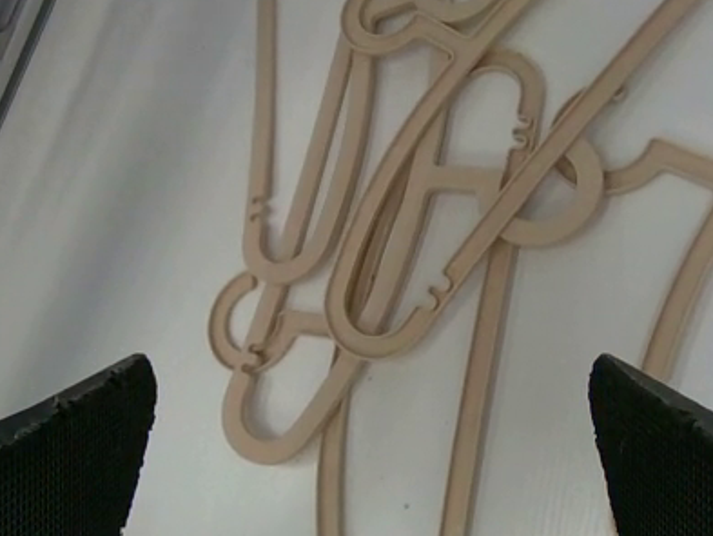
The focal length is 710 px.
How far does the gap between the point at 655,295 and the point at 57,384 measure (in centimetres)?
48.0

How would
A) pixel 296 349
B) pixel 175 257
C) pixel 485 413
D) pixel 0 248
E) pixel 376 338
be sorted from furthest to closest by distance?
pixel 0 248
pixel 175 257
pixel 296 349
pixel 376 338
pixel 485 413

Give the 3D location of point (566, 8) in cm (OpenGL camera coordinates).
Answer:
(14.5, 17.9, -48.3)

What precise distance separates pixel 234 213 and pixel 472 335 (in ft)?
0.754

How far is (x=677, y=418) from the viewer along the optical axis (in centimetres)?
10.5

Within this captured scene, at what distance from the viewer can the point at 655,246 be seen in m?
0.408

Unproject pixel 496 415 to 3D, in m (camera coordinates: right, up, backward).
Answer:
(0.084, -0.088, -0.423)

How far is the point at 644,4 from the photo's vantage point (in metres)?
0.456

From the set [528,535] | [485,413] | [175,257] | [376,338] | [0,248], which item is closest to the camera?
[528,535]

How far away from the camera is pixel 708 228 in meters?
0.393

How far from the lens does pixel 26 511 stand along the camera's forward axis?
9.7 cm

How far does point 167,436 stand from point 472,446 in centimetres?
24.1

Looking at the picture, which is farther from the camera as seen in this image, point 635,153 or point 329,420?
point 329,420

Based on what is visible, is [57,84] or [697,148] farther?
[57,84]

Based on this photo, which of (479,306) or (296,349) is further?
(296,349)

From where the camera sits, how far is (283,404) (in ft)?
1.627

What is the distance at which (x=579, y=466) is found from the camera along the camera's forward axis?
39.2 cm

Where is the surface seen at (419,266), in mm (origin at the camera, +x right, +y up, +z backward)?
(43, 1, -474)

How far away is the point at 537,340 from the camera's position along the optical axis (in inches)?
16.71

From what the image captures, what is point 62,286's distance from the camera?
0.643 meters

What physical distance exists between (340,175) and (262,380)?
158 mm

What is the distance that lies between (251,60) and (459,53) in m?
0.203

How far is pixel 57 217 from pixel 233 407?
11.72 inches
